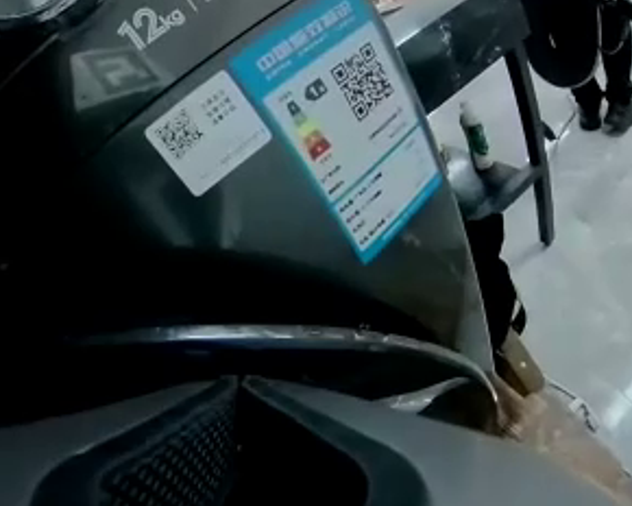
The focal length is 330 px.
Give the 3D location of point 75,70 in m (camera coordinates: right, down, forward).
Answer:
(-0.081, -0.063, 0.083)

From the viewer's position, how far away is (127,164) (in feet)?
0.341

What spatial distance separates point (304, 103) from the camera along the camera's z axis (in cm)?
12.4

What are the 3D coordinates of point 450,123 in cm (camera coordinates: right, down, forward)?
(55.7, -50.7, 127.0)

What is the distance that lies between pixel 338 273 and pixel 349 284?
10 millimetres

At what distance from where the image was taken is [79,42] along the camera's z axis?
80 millimetres

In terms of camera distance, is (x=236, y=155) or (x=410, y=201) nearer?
(x=236, y=155)

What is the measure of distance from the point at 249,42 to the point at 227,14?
0.52 inches

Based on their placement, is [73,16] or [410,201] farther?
[410,201]

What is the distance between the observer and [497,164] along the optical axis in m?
0.957

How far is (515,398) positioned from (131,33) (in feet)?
2.436

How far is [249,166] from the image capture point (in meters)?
0.125

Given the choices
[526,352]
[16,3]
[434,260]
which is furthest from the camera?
[526,352]

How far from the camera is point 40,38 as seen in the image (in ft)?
0.237

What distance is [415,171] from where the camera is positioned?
0.165m

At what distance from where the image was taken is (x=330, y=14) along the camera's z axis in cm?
11.5

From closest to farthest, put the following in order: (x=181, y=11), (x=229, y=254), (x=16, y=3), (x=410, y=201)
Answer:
(x=16, y=3) < (x=181, y=11) < (x=229, y=254) < (x=410, y=201)

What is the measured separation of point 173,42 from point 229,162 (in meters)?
0.050

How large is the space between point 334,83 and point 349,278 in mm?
93

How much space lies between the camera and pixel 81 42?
80 mm

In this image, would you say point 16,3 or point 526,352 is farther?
point 526,352

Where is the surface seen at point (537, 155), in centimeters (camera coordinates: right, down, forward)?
(62.6, -25.1, 84.9)

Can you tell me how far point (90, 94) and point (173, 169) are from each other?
1.62 inches
